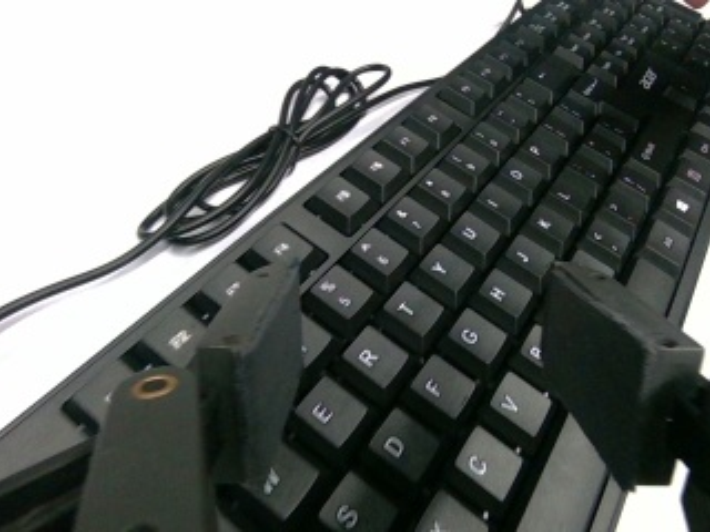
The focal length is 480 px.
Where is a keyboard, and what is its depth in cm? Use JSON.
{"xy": [555, 158], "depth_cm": 19.2}
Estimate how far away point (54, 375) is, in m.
0.132
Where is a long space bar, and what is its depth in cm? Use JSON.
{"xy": [566, 495], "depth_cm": 11.9}
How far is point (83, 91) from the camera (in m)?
0.200
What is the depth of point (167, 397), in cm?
6.1
